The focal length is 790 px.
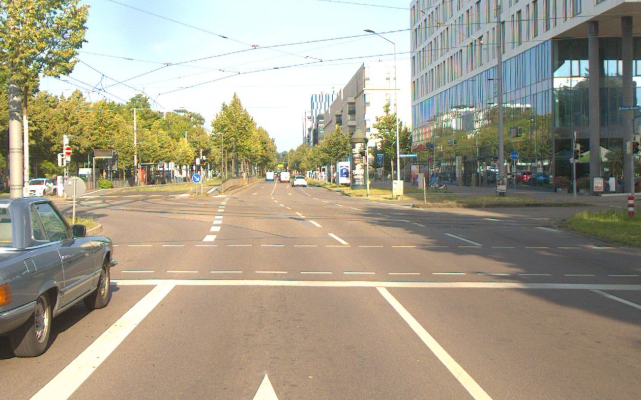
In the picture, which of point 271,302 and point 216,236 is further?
point 216,236

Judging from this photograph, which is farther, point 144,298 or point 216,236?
point 216,236

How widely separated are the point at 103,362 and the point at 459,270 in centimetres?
785

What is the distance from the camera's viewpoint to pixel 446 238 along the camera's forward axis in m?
19.0

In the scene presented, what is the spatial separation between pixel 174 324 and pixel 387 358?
8.22ft

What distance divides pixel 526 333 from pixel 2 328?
4926 millimetres

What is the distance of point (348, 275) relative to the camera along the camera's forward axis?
1220 centimetres

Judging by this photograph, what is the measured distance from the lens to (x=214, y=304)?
9.51m

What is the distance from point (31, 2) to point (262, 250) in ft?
24.6

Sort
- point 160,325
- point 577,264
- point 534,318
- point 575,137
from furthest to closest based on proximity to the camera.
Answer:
point 575,137 → point 577,264 → point 534,318 → point 160,325

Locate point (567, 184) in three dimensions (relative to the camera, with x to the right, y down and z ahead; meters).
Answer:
(17.43, -1.04, 57.02)

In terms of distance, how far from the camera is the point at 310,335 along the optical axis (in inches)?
302

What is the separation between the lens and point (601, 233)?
1955 centimetres

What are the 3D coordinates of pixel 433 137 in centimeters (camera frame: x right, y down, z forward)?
(984, -524, 6946)

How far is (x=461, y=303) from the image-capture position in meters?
9.87

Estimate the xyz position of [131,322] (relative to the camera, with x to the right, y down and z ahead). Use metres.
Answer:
(-1.97, 1.22, 8.21)

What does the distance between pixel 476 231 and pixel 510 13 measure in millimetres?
50744

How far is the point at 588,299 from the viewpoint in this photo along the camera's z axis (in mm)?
10546

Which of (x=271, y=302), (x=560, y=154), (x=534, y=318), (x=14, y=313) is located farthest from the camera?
(x=560, y=154)

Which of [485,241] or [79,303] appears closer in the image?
[79,303]

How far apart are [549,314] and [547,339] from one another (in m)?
1.58

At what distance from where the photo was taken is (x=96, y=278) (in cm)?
823

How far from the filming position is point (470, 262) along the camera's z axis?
1409 centimetres
